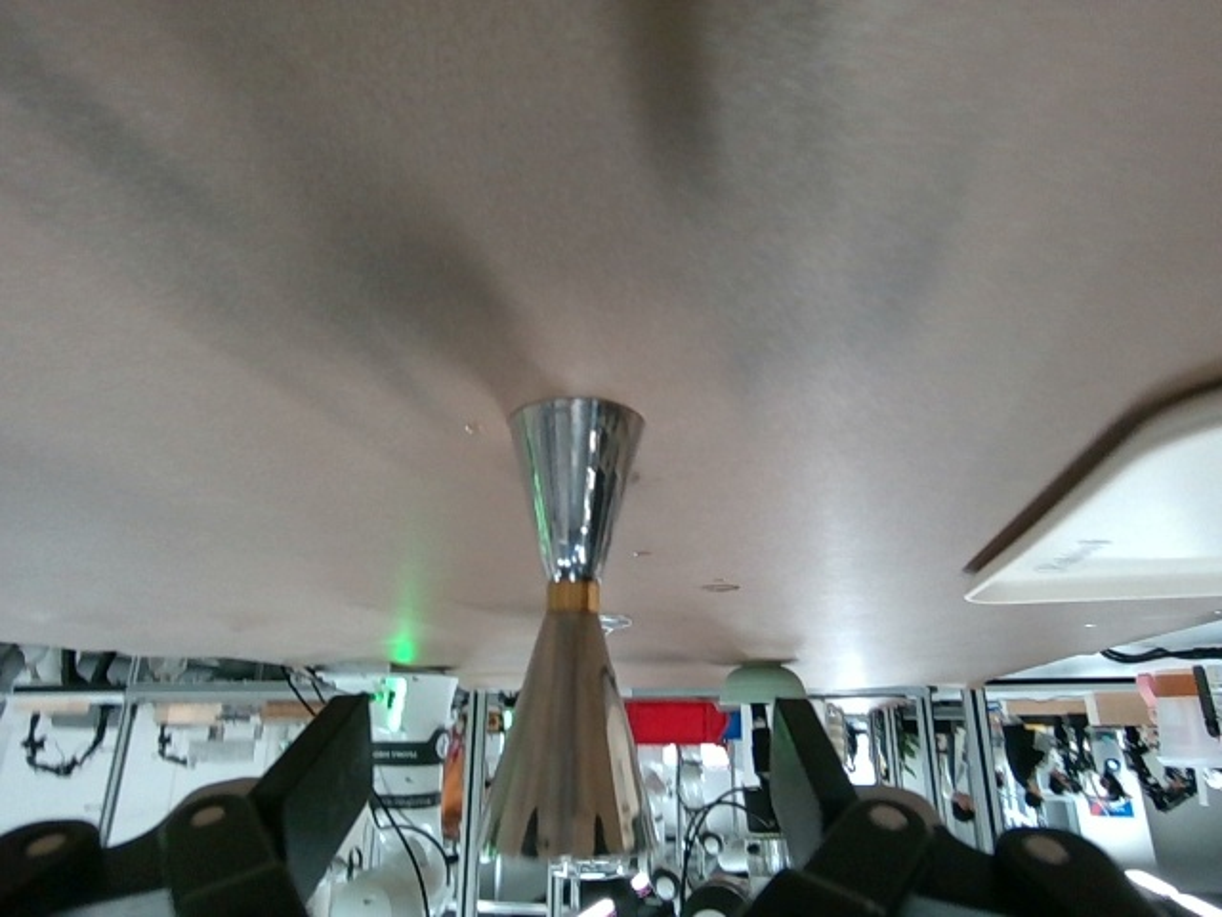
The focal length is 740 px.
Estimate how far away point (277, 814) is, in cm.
11.5
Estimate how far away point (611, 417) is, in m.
0.210
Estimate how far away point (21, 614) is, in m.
0.604
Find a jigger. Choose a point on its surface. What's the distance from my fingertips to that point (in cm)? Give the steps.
Where the fingertips would meet: pixel (570, 746), depth ≈ 16.4 cm
Jigger: pixel (575, 633), depth ≈ 19.6 cm
Ahead = object depth - fingertip depth = 19.6 - 16.4 = 3.2 cm
Right of the fingertips ≈ -0.1 cm
Down from the fingertips ≈ -1.8 cm
Total distance = sqrt(ahead^2 + right^2 + down^2) = sqrt(3.2^2 + (-0.1)^2 + (-1.8)^2) = 3.7 cm
